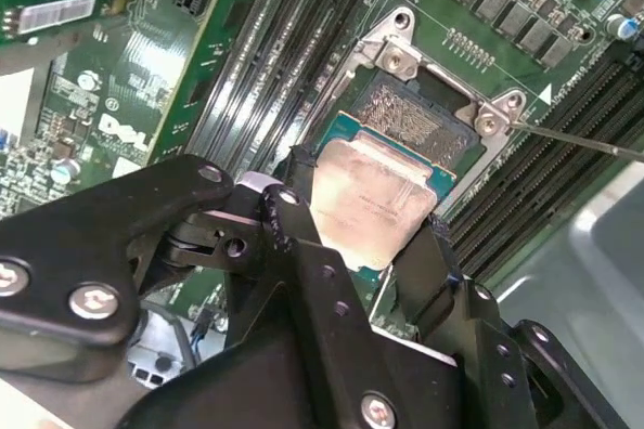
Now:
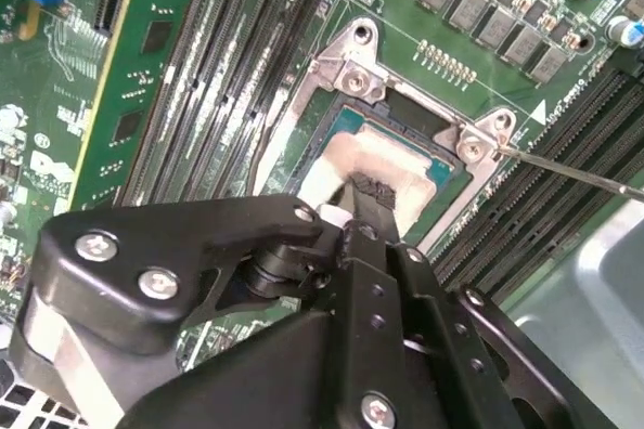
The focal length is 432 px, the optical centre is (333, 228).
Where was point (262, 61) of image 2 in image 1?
[314, 40]
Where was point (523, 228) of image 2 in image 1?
[526, 196]
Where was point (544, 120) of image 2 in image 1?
[550, 101]
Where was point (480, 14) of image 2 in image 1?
[502, 7]
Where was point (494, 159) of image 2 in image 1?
[506, 134]
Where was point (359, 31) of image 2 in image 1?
[398, 18]
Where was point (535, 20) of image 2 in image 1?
[546, 14]
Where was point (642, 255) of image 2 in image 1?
[627, 220]
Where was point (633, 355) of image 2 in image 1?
[617, 301]
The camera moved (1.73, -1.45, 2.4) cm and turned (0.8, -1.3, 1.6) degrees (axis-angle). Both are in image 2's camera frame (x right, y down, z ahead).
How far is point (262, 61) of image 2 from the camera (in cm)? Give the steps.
Match in image 1: (314, 40)
Lens distortion: small
Without the rotation = (314, 40) rotated by (-0.8, 1.3, -1.6) degrees = (319, 48)
Disparity in x = 319 - 262 = 57 px
Pixels from centre = 319 - 333 = -14 px
Depth = (focal length · move right - pixels from centre · move ahead) / disparity = (432 · 1.73 - (-14) · 2.4) / 57 = (747.36 - (-33.6)) / 57 = 780.96 / 57 = 13.7 cm
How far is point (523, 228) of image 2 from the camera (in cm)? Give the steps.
Match in image 1: (526, 196)
Lens distortion: small
Without the rotation = (526, 196) rotated by (-0.8, 1.3, -1.6) degrees = (537, 196)
Disparity in y = 196 - 228 = -32 px
Pixels from centre = 196 - 228 = -32 px
Depth = (focal length · move down - pixels from centre · move ahead) / disparity = (432 · (-1.45) - (-32) · 2.4) / (-32) = (-626.4 - (-76.8)) / (-32) = -549.6 / (-32) = 17.2 cm
